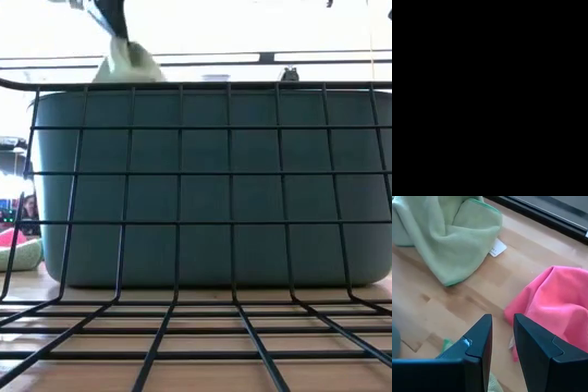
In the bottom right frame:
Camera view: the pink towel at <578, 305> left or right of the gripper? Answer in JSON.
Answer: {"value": "right"}
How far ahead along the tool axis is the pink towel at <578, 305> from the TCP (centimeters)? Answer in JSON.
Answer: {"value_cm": 16}
